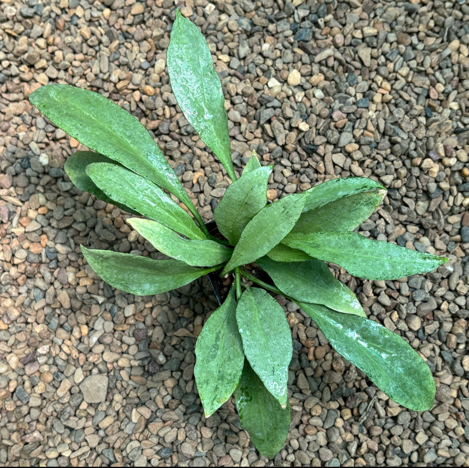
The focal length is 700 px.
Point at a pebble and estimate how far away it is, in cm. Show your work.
Position in the image: (95, 388)
Edges: (86, 402), (102, 375)
Size in pixels = √((102 − 86)² + (402 − 375)²) = 31 px
Real size ≈ 3.1 cm
Distance = focal length × real size ÷ size in pixels = 700 × 3.1 ÷ 31 = 70.0 cm
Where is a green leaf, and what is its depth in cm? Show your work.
Position in the image: (109, 134)
Edges: (41, 87), (202, 221)
Size in pixels = √((202 − 41)² + (221 − 87)²) = 209 px
Real size ≈ 17.9 cm
Distance = focal length × real size ÷ size in pixels = 700 × 17.9 ÷ 209 = 60.0 cm
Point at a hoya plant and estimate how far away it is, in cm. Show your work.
Position in the image: (239, 247)
Edges: (69, 85), (410, 408)
Size in pixels = √((410 − 69)² + (408 − 85)²) = 470 px
Real size ≈ 39.4 cm
Distance = focal length × real size ÷ size in pixels = 700 × 39.4 ÷ 470 = 58.7 cm
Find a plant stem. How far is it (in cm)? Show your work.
Position in the image: (261, 283)
Edges: (241, 270), (284, 295)
Size in pixels = √((284 − 241)² + (295 − 270)²) = 50 px
Real size ≈ 4.5 cm
Distance = focal length × real size ÷ size in pixels = 700 × 4.5 ÷ 50 = 63.0 cm
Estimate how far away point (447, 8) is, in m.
0.751
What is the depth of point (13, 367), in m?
0.692
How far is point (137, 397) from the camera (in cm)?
69.3
